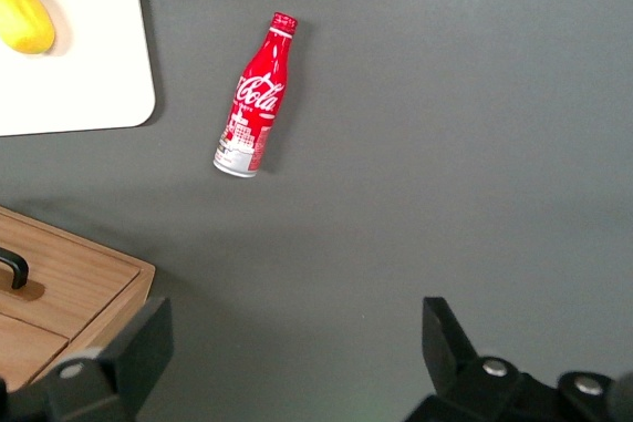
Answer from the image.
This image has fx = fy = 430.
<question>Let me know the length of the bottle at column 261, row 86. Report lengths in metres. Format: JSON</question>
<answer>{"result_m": 0.186}</answer>
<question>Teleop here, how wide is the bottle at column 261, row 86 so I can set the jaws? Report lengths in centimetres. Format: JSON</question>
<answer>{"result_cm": 5.1}</answer>
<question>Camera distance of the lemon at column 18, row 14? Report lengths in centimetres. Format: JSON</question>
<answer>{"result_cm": 45.8}</answer>
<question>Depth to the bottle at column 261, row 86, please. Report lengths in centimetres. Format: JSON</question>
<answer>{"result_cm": 46.2}</answer>
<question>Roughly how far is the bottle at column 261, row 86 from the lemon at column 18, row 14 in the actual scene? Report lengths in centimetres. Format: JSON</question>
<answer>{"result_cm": 27.6}</answer>
